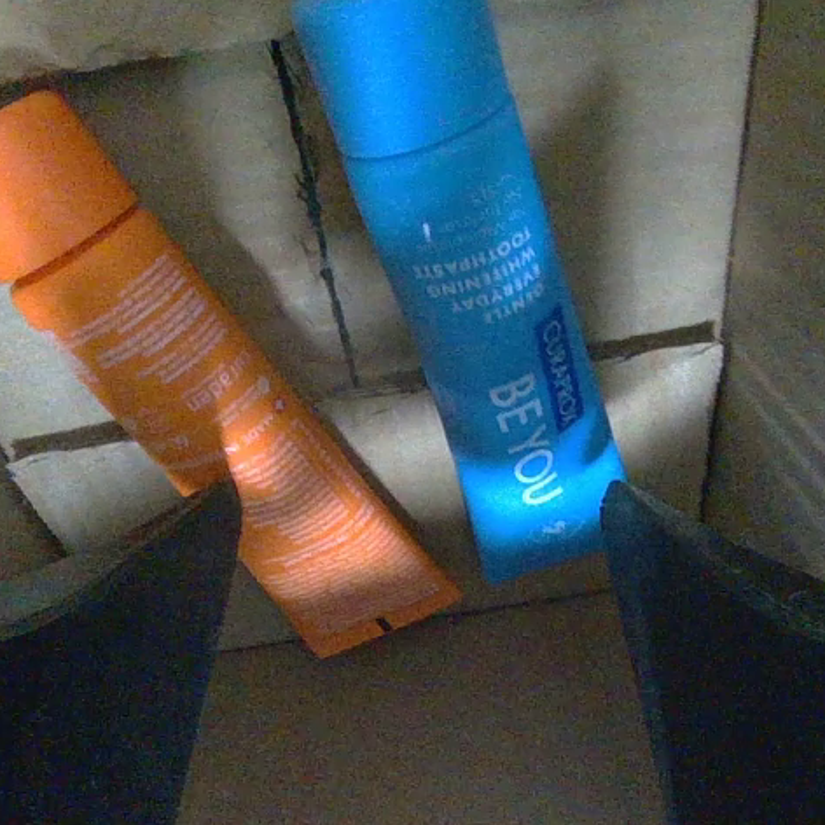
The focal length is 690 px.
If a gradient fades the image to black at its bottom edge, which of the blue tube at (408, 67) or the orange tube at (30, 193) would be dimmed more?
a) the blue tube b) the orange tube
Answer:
b
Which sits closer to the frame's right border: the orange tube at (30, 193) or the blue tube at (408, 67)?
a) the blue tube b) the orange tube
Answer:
a
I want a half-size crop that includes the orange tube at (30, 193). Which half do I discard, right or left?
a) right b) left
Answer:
a
